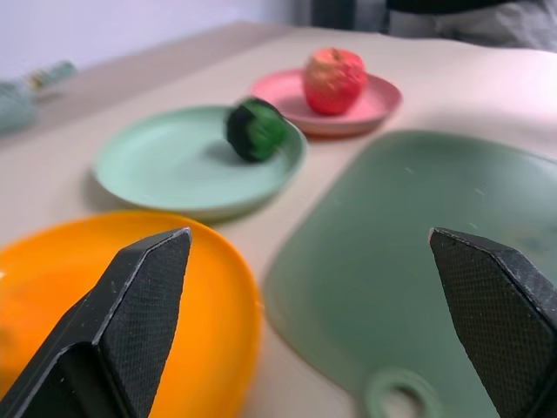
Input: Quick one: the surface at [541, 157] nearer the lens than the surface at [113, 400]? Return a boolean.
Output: False
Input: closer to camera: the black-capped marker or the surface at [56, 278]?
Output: I'd need a view that shows the black-capped marker, and this one doesn't.
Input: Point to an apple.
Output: [332, 80]
